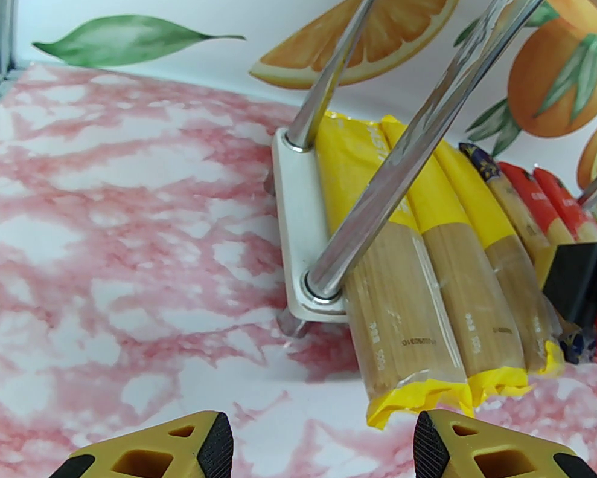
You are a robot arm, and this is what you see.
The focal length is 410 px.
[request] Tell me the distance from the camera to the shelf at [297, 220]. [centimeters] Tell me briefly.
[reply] 31.8 cm.
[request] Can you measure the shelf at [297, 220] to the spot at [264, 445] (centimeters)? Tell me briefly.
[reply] Best guess: 17.2 cm.
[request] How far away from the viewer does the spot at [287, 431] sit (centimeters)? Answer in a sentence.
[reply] That's 27.4 cm.
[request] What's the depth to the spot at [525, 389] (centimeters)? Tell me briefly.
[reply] Close to 27.1 cm.
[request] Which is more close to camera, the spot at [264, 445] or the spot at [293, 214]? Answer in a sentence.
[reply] That's the spot at [264, 445].
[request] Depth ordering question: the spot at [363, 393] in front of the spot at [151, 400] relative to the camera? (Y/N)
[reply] N.
